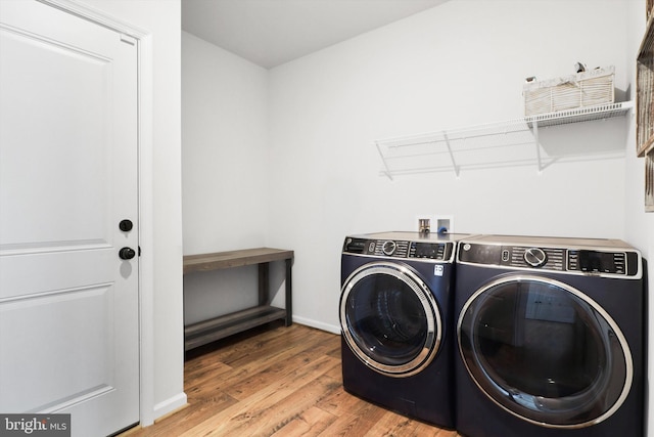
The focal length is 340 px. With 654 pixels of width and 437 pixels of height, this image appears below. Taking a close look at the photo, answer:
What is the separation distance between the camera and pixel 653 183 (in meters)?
0.96

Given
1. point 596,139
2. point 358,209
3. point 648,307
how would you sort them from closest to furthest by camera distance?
point 648,307
point 596,139
point 358,209

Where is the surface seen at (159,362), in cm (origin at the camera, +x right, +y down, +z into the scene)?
(-87, 75, 178)

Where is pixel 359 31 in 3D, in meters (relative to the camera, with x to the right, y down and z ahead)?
(0.26, -1.49, 2.71)

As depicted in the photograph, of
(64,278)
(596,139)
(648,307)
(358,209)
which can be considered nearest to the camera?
(648,307)

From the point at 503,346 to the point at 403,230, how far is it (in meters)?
1.20

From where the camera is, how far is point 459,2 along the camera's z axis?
7.50 ft

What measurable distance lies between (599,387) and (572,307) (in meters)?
0.30

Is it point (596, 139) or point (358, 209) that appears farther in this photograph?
point (358, 209)

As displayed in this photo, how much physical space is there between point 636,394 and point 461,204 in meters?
1.32

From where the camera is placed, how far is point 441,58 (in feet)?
7.79

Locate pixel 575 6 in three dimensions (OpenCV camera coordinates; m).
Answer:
(1.38, -1.17, 1.88)

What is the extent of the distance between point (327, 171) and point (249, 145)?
832 millimetres

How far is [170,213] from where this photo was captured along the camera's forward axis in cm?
182

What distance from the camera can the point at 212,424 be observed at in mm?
1712

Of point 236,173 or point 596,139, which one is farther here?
point 236,173

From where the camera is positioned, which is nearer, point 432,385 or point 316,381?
point 432,385

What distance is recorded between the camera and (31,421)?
1.40 m

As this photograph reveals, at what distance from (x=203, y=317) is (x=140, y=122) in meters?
1.78

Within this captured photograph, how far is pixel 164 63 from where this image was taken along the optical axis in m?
1.78

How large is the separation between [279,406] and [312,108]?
2.37 metres

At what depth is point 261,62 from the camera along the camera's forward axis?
10.7 feet

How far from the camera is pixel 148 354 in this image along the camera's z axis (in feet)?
5.64
